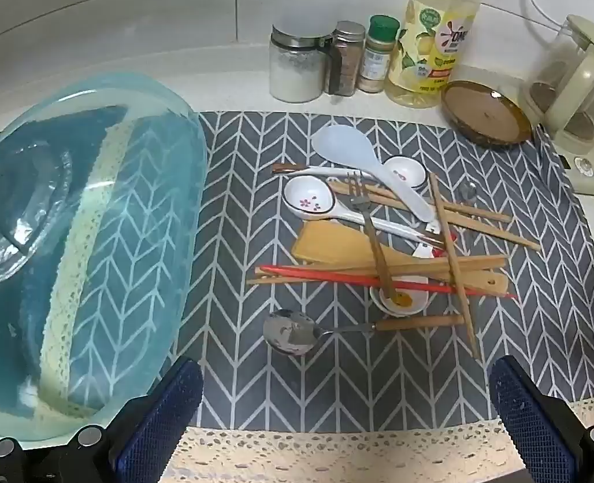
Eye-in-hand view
Input: How far is the wooden spatula near column 346, row 251 from where the picture was taken? Report lengths in cm.
Output: 33.5 cm
Input: Tell me which of the brown plate near column 485, row 113 and pixel column 332, row 251 sits nearer to the lens.
Output: pixel column 332, row 251
Input: From the camera's point of view, is pixel column 198, row 311 more than 60 cm away?
Output: no
Input: Report the depth value at the blue plastic tub near column 57, row 261. Report lengths in cm.
Output: 31.0 cm
Input: Based on this photo, what's the distance between the white rice paddle near column 346, row 151 and the grey chevron mat near column 548, row 306? Report lengths in cm.
Output: 29.0 cm
